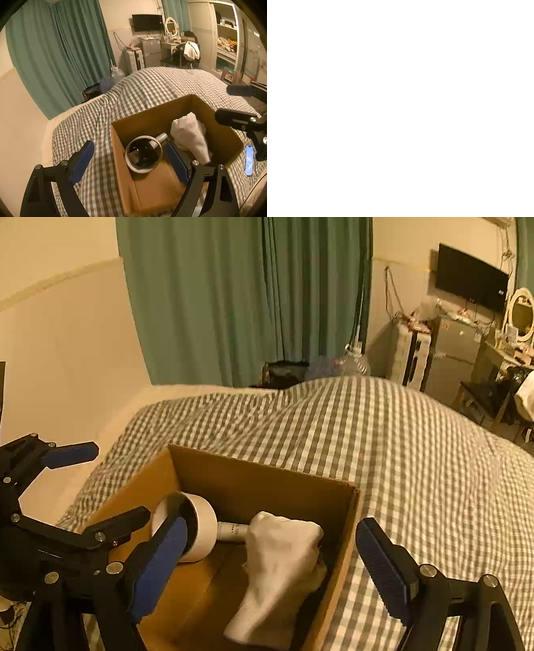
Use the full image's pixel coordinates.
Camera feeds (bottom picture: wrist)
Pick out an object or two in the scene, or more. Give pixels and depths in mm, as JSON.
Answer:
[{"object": "checked bedspread", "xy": [413, 454], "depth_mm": 348}, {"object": "white tape roll", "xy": [203, 523], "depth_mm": 220}, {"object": "white sock", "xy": [276, 567], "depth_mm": 173}, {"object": "small white tube", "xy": [233, 529], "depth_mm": 248}, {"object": "open cardboard box", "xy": [252, 474], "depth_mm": 225}]

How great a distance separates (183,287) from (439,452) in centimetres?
125.6

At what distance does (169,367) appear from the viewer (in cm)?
112.5

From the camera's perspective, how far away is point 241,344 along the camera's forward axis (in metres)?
1.743

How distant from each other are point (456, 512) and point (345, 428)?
25.2 centimetres

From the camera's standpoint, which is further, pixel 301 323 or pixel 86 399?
pixel 301 323

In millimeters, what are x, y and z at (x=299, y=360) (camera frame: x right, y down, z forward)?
(317, -736, 2395)

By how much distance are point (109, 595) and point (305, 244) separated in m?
2.424

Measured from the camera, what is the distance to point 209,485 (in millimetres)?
260

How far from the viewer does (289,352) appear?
7.802 ft

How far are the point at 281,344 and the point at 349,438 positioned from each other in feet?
7.077

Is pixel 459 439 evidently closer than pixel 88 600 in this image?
No

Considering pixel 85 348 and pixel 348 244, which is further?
pixel 348 244

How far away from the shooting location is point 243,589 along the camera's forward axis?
0.216 metres

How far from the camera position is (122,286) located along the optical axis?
654 mm

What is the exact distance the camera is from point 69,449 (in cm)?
15.6

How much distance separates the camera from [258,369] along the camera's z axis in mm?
2050

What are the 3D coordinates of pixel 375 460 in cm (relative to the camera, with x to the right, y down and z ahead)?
(15.8, 3.8, 33.2)
